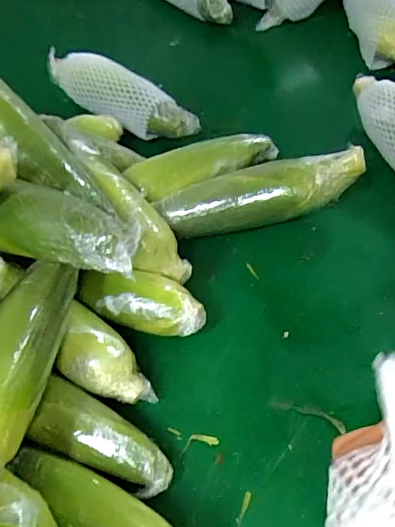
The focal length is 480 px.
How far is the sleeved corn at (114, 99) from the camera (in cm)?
69.3
